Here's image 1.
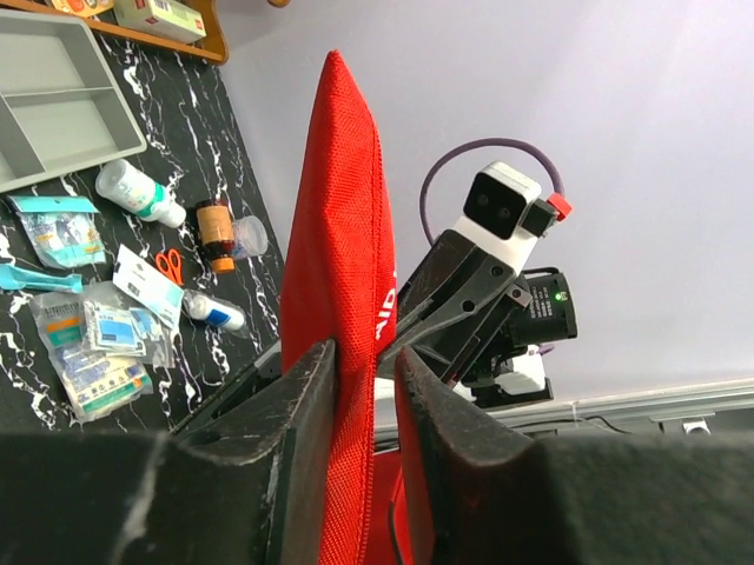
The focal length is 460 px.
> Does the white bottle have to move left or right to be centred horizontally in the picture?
right
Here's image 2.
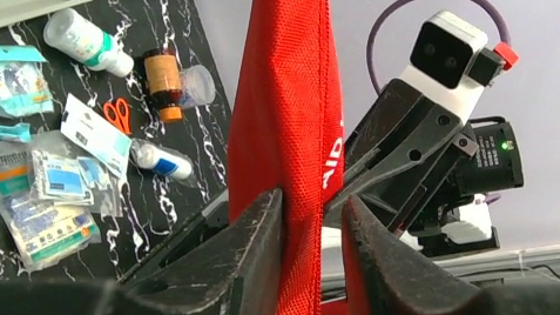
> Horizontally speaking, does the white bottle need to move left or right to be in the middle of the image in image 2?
right
